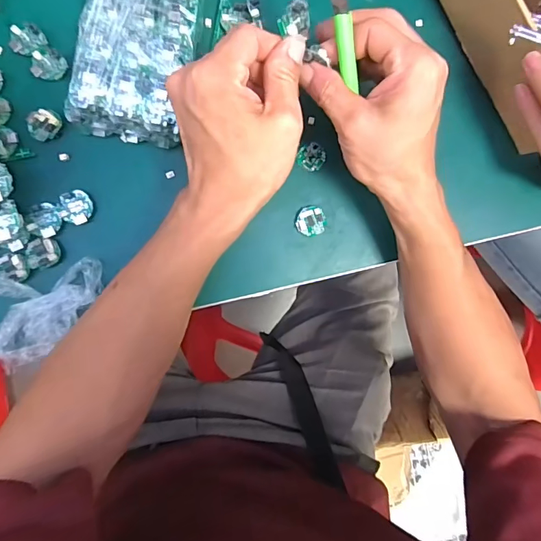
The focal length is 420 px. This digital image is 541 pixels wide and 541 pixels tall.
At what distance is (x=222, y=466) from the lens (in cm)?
43.3

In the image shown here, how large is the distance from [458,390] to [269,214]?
208 millimetres

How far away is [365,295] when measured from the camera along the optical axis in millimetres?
567

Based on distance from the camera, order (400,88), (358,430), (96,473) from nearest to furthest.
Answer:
1. (400,88)
2. (96,473)
3. (358,430)

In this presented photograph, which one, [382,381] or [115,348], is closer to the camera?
[115,348]

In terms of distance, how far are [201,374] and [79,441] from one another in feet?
1.42

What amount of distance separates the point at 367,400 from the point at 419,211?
321mm

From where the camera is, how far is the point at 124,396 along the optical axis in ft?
0.97

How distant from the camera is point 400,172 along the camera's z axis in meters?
0.26

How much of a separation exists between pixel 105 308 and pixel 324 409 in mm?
311

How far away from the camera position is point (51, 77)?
32.3cm

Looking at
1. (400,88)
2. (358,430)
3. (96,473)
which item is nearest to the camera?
(400,88)

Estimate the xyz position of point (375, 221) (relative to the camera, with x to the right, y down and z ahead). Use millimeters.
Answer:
(91, -43, 349)

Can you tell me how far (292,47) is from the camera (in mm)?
254

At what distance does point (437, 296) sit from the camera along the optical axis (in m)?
0.30

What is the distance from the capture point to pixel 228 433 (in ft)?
1.59

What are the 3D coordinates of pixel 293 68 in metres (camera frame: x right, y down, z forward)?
(0.015, -0.130, 0.257)

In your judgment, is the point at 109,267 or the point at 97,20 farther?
the point at 109,267

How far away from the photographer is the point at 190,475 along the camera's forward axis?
0.41m

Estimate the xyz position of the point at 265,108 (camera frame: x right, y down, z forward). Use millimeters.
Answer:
(-2, -101, 250)

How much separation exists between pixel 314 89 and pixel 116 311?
195mm

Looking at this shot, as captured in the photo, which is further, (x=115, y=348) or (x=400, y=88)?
(x=115, y=348)

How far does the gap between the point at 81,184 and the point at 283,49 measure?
0.609ft
